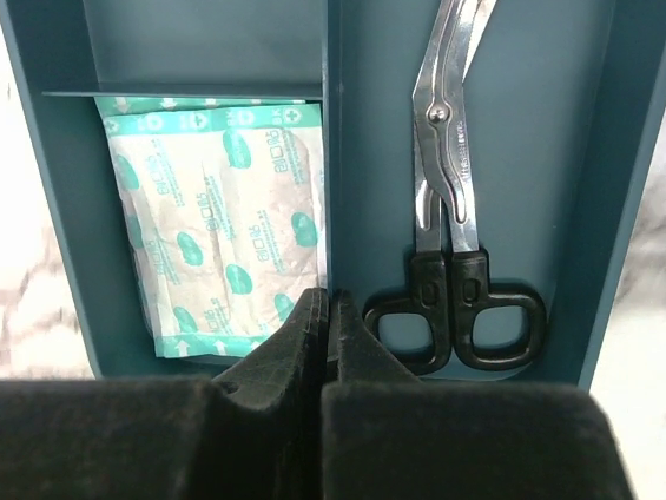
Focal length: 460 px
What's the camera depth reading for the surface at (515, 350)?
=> 15.7 cm
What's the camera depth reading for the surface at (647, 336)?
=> 15.5 cm
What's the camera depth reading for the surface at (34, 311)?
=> 18.7 cm
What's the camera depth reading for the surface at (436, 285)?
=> 14.9 cm
